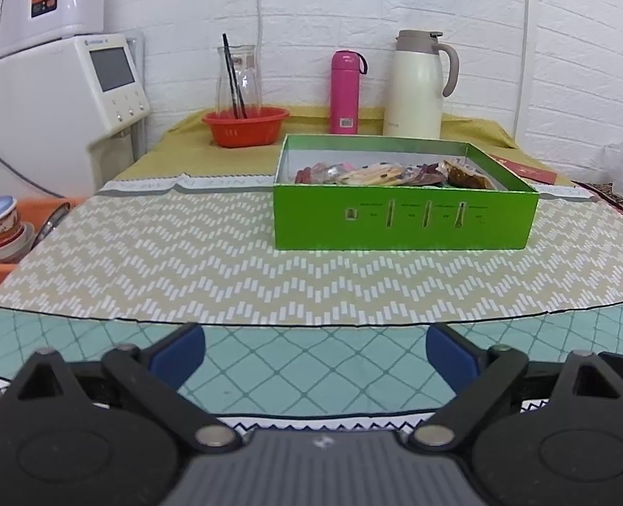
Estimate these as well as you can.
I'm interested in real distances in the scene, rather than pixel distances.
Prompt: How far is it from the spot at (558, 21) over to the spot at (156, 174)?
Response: Roughly 105.2 cm

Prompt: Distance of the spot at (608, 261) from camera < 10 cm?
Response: No

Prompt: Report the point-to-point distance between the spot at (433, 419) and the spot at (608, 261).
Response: Roughly 44.0 cm

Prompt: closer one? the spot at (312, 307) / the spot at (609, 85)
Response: The spot at (312, 307)

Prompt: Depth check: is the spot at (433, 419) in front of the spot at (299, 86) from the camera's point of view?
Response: Yes

